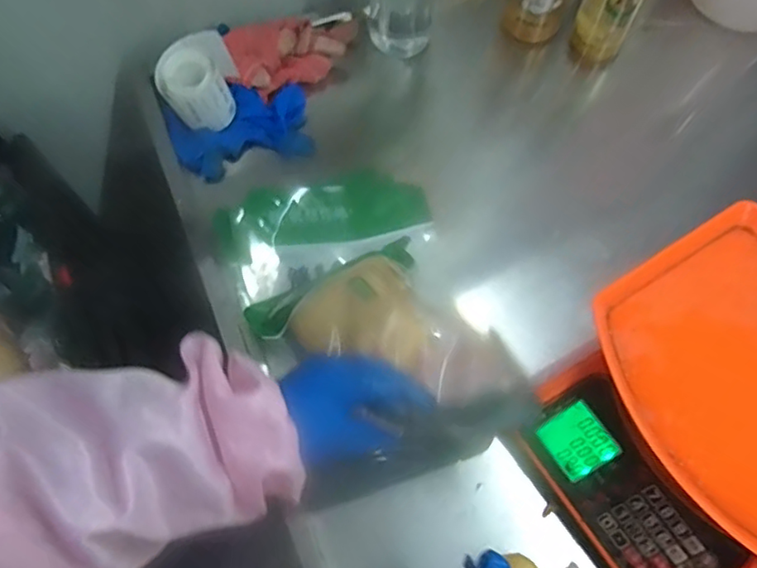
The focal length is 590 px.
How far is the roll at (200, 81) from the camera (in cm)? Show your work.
Edge pixels: (200, 31), (199, 131)
Actual span ≈ 11.1 cm
Span in pixels = √((200 - 199)² + (131 - 31)²) = 100 px
Distance from the camera = focal length × actual span / span in pixels = 590 × 11.1 / 100 = 65.5 cm
